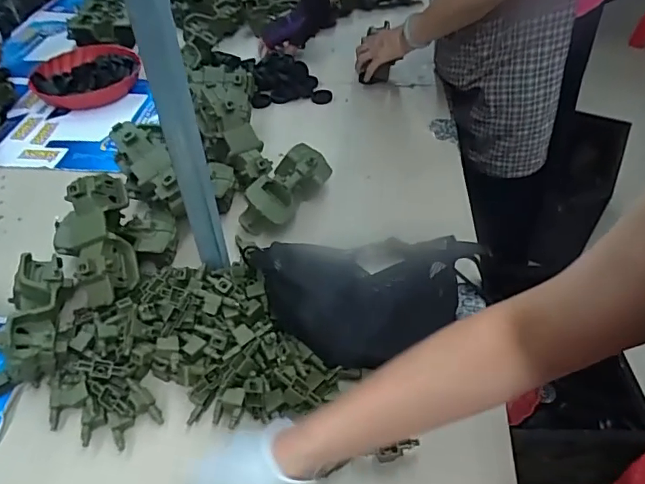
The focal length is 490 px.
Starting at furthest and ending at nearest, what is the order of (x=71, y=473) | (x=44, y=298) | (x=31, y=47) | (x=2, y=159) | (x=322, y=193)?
(x=31, y=47)
(x=2, y=159)
(x=322, y=193)
(x=44, y=298)
(x=71, y=473)

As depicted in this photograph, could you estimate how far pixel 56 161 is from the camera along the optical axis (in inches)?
36.53

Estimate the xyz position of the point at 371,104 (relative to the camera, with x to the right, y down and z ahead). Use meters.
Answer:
(0.104, -0.294, 1.067)

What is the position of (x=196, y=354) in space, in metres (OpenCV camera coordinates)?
(-0.153, 0.137, 0.591)

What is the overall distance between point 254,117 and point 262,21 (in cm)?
42.1

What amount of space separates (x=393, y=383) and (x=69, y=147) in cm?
85.2

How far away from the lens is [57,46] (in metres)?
1.266

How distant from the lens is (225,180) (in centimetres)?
77.7

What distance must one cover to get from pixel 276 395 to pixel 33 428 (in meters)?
0.282

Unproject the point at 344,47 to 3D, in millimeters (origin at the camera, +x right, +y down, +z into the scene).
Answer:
(54, -493, 1259)

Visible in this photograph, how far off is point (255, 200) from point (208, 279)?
15.1 centimetres

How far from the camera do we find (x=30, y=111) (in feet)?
3.459

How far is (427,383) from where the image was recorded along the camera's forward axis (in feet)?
1.268

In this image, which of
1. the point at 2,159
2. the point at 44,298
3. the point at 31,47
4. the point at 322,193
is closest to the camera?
the point at 44,298

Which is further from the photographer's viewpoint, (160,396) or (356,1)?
(356,1)

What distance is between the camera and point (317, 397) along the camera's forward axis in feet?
1.790

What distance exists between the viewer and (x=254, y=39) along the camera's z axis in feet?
4.332

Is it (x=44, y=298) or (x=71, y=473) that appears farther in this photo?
(x=44, y=298)

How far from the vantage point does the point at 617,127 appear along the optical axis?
1580 mm

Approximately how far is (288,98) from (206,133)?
0.283 metres

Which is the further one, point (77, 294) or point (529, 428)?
point (77, 294)

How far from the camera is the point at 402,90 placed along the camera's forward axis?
1106mm

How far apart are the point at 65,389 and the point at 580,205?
4.614ft
